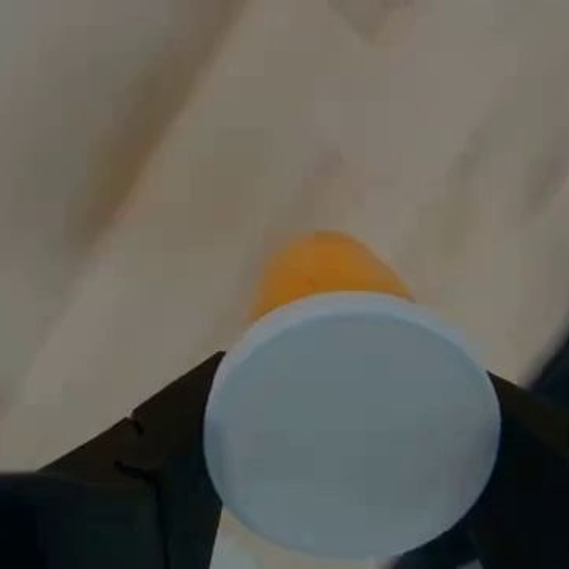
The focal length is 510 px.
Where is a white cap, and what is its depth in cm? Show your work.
Location: (354, 408)
Edge pixels: (204, 425), (498, 425)
Size in pixels = 498 - 204 = 294 px
Actual size ~ 4.3 cm
Depth = focal length * actual size / size in pixels = 510 * 4.3 / 294 = 7.5 cm
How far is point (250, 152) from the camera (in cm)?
15.8
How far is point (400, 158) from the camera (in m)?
0.18
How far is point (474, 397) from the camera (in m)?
0.07
